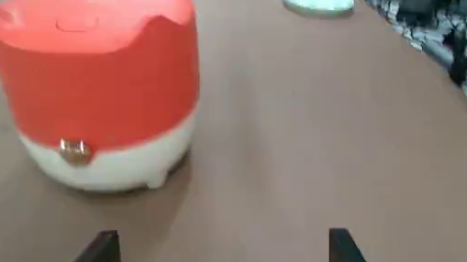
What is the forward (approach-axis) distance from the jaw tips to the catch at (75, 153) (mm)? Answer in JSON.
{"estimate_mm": 141}

